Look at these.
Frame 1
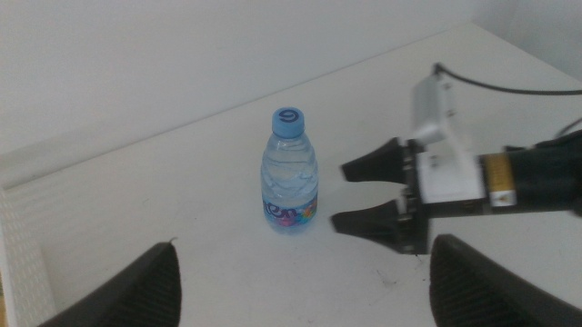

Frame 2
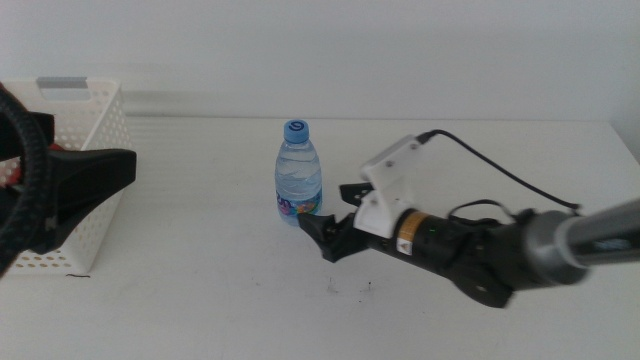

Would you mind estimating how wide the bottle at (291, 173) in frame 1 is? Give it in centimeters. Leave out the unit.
6.1

